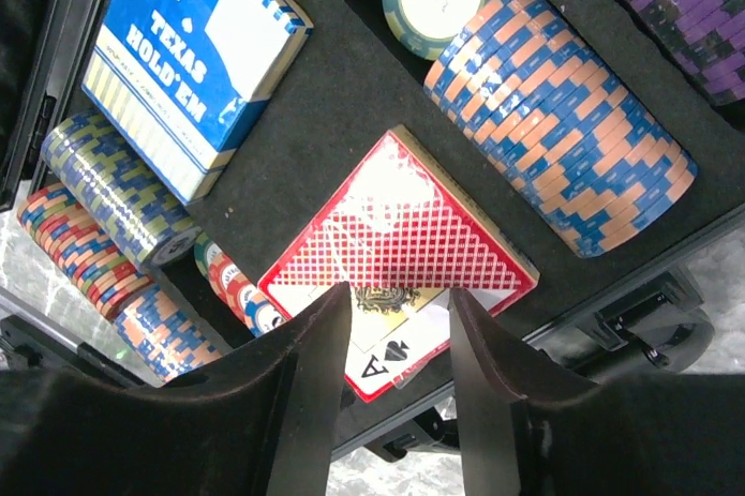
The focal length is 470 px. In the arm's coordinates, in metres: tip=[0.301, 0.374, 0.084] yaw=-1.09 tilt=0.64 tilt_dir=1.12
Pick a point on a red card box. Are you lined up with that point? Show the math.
Red card box: pixel (404, 234)
Spot straight below the gripper: (410, 283)
Error right in the picture ≈ -0.002 m
Error up in the picture ≈ 0.018 m
Picture right, in the arm's axes = (cos(yaw), sin(yaw)) = (cos(-1.09), sin(-1.09)) = (0.462, -0.887)
Picture up, in the arm's axes = (-sin(yaw), cos(yaw)) = (0.887, 0.462)
Move = error right * picture right + error up * picture up = -0.002 * (0.462, -0.887) + 0.018 * (0.887, 0.462) = (0.015, 0.010) m
Goal = tip + move = (0.301, 0.374) + (0.015, 0.010) = (0.316, 0.384) m
Length of the move = sqrt(0.015^2 + 0.010^2) = 0.018 m
Lined up (within 0.02 m)? 0.018 < 0.02, so yes
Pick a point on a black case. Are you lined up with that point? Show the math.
Black case: pixel (351, 100)
Spot straight below the gripper: (410, 283)
Error right in the picture ≈ -0.024 m
Error up in the picture ≈ 0.059 m
Picture right, in the arm's axes = (cos(yaw), sin(yaw)) = (cos(-1.09), sin(-1.09)) = (0.462, -0.887)
Picture up, in the arm's axes = (-sin(yaw), cos(yaw)) = (0.887, 0.462)
Move = error right * picture right + error up * picture up = -0.024 * (0.462, -0.887) + 0.059 * (0.887, 0.462) = (0.041, 0.049) m
Goal = tip + move = (0.301, 0.374) + (0.041, 0.049) = (0.342, 0.423) m
Length of the move = sqrt(0.041^2 + 0.049^2) = 0.064 m
Lined up (within 0.02 m)? 0.064 >= 0.02, so no
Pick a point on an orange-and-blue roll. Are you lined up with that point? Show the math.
Orange-and-blue roll: pixel (565, 132)
Spot straight below the gripper: (410, 283)
Error right in the picture ≈ 0.045 m
Error up in the picture ≈ 0.054 m
Picture right, in the arm's axes = (cos(yaw), sin(yaw)) = (cos(-1.09), sin(-1.09)) = (0.462, -0.887)
Picture up, in the arm's axes = (-sin(yaw), cos(yaw)) = (0.887, 0.462)
Move = error right * picture right + error up * picture up = 0.045 * (0.462, -0.887) + 0.054 * (0.887, 0.462) = (0.069, -0.015) m
Goal = tip + move = (0.301, 0.374) + (0.069, -0.015) = (0.370, 0.359) m
Length of the move = sqrt(0.069^2 + (-0.015)^2) = 0.071 m
Lined up (within 0.02 m)? 0.071 >= 0.02, so no
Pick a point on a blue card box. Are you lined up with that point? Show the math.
Blue card box: pixel (195, 68)
Spot straight below the gripper: (410, 283)
Error right in the picture ≈ -0.079 m
Error up in the picture ≈ 0.068 m
Picture right, in the arm's axes = (cos(yaw), sin(yaw)) = (cos(-1.09), sin(-1.09)) = (0.462, -0.887)
Picture up, in the arm's axes = (-sin(yaw), cos(yaw)) = (0.887, 0.462)
Move = error right * picture right + error up * picture up = -0.079 * (0.462, -0.887) + 0.068 * (0.887, 0.462) = (0.024, 0.101) m
Goal = tip + move = (0.301, 0.374) + (0.024, 0.101) = (0.325, 0.475) m
Length of the move = sqrt(0.024^2 + 0.101^2) = 0.104 m
Lined up (within 0.02 m)? 0.104 >= 0.02, so no
